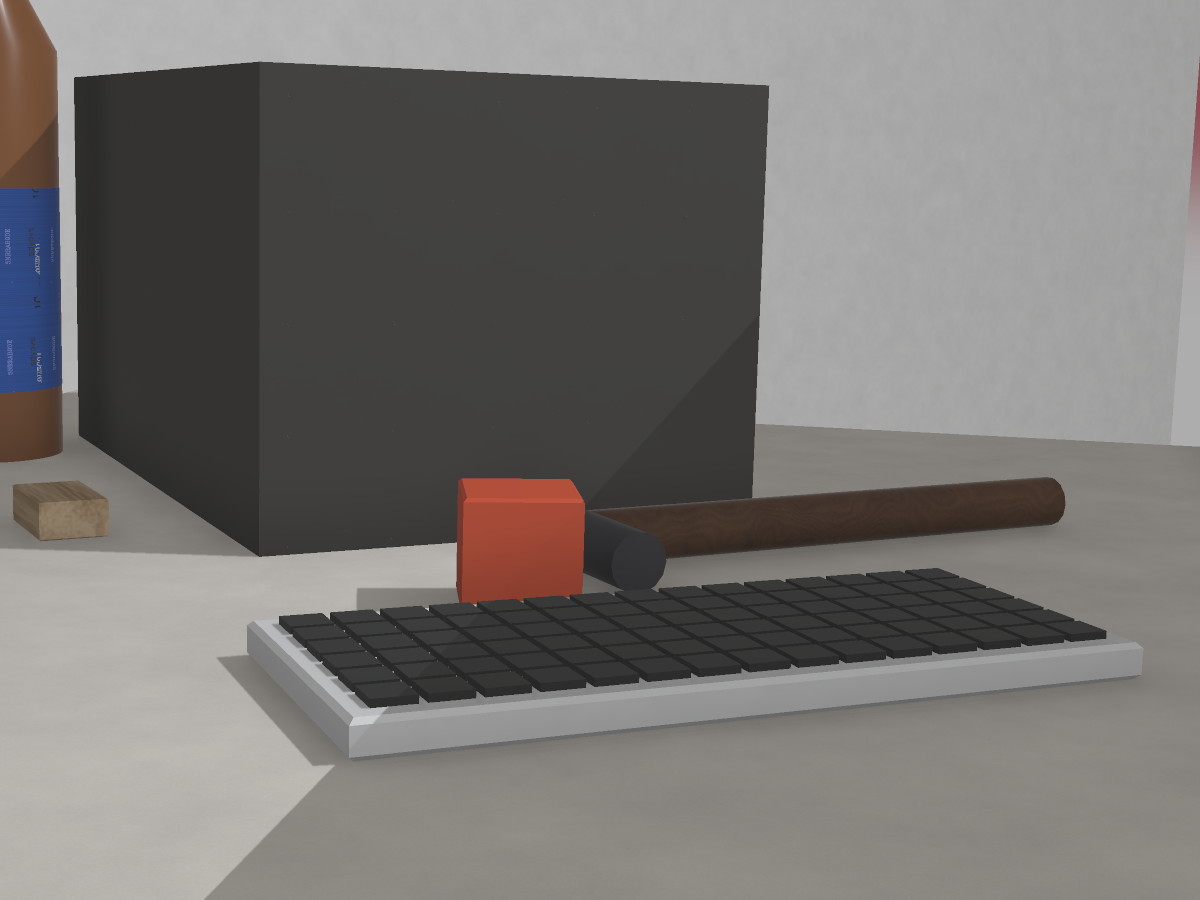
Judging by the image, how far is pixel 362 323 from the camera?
879mm

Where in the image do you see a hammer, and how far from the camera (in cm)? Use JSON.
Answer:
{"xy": [804, 523], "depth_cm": 91.2}

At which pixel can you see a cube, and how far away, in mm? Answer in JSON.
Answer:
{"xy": [519, 539], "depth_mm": 770}

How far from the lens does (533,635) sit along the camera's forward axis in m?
0.681

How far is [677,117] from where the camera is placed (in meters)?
0.936

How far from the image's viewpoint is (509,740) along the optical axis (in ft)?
1.998

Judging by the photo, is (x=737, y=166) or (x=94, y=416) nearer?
(x=737, y=166)

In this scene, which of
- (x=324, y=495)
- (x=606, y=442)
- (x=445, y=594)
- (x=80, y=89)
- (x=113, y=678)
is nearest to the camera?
(x=113, y=678)

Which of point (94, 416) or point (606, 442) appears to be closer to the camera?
point (606, 442)

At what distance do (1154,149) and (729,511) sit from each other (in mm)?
5247

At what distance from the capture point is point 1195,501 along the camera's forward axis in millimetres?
1087

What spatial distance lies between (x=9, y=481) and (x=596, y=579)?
14.74 inches

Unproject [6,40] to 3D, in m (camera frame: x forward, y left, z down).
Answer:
(1.070, 0.329, -0.227)

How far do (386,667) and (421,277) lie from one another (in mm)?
296

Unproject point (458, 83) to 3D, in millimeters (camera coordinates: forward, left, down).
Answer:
(883, 65, -168)

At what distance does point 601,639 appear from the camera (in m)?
0.678

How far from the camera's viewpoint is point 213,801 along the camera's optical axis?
1.810 ft

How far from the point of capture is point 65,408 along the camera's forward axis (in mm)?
1322

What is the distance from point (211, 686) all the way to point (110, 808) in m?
0.125
